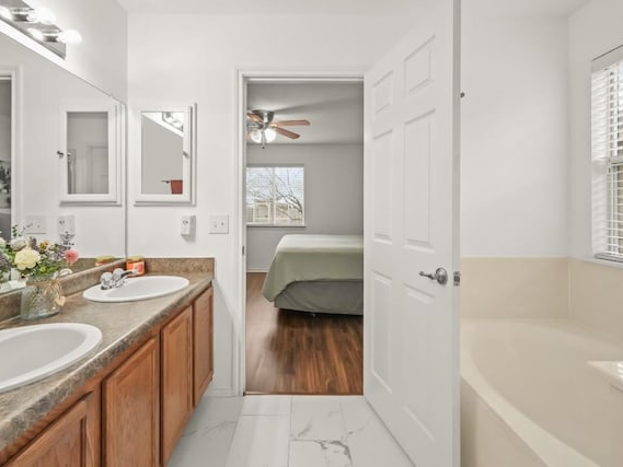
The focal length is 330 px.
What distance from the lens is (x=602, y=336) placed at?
6.26 ft

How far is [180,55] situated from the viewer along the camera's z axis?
2.11 meters

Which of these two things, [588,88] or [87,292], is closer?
[87,292]

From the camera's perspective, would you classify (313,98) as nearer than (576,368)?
No

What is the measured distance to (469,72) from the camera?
2.11 metres

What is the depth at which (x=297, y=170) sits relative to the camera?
6702 mm

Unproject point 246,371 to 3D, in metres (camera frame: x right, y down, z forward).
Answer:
(-0.48, 1.03, 2.46)

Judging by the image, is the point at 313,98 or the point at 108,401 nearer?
the point at 108,401

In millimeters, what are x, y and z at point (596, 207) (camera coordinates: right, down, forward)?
(1679, -155, 1991)

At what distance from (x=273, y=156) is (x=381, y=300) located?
5.22 metres

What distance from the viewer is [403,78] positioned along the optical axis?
1.65 metres

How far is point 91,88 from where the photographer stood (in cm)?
178

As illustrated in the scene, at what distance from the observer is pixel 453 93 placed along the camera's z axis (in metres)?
1.31

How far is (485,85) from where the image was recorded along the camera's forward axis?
210cm

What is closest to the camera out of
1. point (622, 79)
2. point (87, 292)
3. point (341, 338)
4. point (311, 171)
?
point (87, 292)

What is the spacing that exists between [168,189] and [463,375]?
196 centimetres

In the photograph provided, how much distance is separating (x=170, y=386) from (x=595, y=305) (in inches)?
92.5

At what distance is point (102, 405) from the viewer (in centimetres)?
94

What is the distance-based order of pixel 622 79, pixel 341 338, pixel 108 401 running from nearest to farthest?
pixel 108 401, pixel 622 79, pixel 341 338

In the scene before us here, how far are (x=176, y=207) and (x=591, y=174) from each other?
8.33 ft

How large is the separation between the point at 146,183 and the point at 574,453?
7.85 ft

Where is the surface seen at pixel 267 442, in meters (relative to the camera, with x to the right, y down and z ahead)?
(-0.23, 1.09, 1.72)

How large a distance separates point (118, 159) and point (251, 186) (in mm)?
4667
